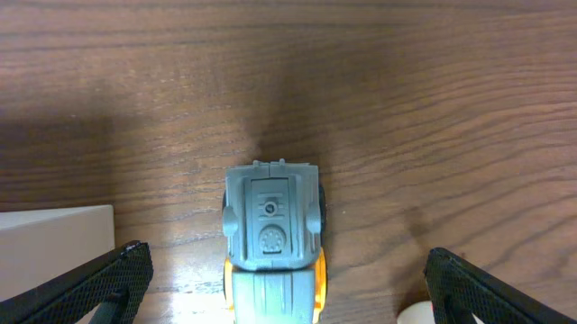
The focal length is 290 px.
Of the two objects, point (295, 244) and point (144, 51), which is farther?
point (144, 51)

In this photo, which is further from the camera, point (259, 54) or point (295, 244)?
point (259, 54)

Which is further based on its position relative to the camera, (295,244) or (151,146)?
(151,146)

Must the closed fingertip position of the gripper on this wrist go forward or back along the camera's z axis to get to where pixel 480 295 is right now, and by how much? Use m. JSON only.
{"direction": "back", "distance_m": 0.025}

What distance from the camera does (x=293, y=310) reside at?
0.457 feet

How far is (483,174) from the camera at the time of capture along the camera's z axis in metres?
0.205

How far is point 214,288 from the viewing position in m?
0.203

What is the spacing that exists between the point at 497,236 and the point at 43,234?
276 mm

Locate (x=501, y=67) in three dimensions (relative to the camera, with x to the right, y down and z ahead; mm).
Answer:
(155, -67, 208)

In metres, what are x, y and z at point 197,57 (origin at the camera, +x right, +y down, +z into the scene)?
(-0.063, -0.074, 0.208)

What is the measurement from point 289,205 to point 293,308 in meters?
0.049

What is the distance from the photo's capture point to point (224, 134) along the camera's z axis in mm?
207

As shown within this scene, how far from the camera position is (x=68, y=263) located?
0.157 meters

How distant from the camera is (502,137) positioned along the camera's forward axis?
0.206 metres

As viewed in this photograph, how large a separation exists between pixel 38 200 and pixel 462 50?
32.0 cm

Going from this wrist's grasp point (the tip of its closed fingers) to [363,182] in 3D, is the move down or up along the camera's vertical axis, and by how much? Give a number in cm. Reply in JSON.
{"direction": "up", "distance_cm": 2.0}

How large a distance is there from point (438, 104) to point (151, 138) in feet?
0.674

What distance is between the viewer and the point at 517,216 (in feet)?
0.671

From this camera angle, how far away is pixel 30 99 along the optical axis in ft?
0.680

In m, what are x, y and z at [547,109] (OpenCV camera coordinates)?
(0.187, -0.037, 0.207)

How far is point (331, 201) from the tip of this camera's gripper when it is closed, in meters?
0.115

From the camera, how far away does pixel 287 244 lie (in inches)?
5.39

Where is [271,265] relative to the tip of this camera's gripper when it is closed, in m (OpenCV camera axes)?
(-0.006, 0.015, 0.043)

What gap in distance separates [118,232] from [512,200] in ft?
0.916

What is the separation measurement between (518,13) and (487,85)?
2.26 inches
